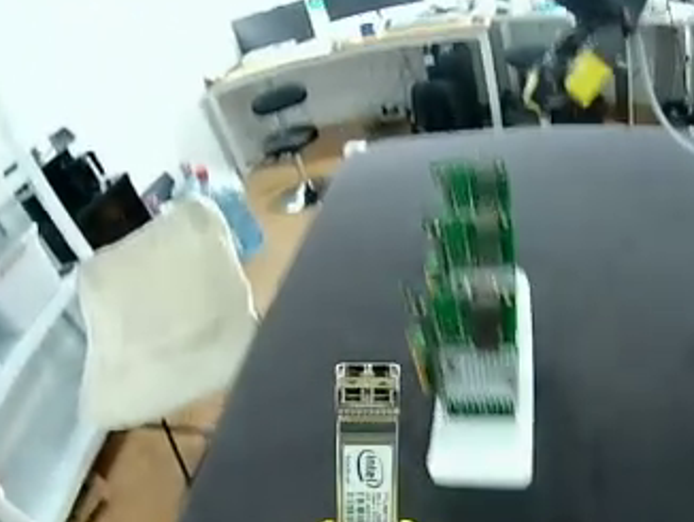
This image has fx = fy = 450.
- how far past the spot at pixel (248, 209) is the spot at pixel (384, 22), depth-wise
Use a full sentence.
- The difference in camera distance, the spot at pixel (384, 22) minus the spot at pixel (248, 209), is 0.49 m.
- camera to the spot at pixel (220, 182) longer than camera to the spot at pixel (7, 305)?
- yes
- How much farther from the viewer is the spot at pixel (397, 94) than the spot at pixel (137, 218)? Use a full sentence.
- The front-to-back separation from the spot at pixel (137, 218) back to the spot at pixel (397, 94) is 1.38 m.
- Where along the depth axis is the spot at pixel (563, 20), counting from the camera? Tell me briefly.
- The depth of the spot at pixel (563, 20) is 2.18 m.
